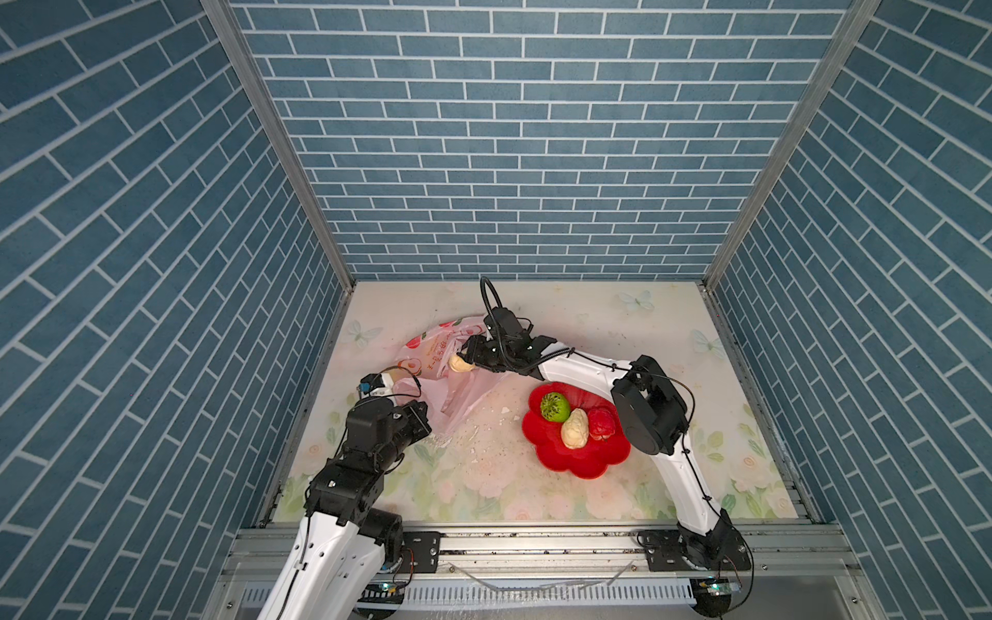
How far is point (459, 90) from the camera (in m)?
0.83
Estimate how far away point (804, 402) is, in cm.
87.8
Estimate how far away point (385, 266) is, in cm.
122.7
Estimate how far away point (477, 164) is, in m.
0.96
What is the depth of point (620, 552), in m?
0.77
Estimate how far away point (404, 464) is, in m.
0.87
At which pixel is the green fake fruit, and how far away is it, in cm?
(555, 407), 87.8 cm
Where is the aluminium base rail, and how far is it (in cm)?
(540, 574), 73.3 cm
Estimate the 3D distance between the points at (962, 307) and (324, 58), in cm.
120.2
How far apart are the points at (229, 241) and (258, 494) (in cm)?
54.7
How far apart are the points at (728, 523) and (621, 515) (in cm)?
20.8
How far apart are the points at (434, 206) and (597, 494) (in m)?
0.83
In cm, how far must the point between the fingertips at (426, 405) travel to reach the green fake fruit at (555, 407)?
29.4
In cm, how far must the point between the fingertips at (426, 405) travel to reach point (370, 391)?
14.5
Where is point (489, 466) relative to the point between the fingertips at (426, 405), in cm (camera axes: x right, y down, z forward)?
12.2, 15.8, 8.3
